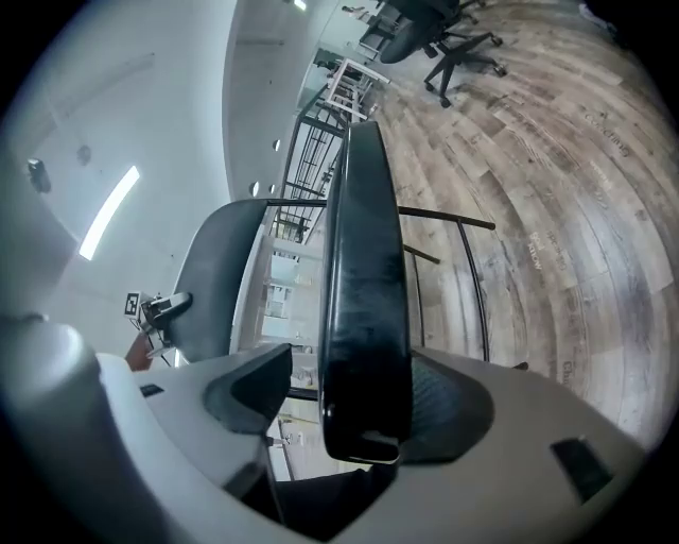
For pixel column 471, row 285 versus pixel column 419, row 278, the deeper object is pixel column 419, row 278.
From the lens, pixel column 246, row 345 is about 525 millimetres away.
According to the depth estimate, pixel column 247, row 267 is 586 millimetres from the camera.
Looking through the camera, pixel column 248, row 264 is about 590 millimetres away.
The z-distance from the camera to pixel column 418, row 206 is 837 millimetres.
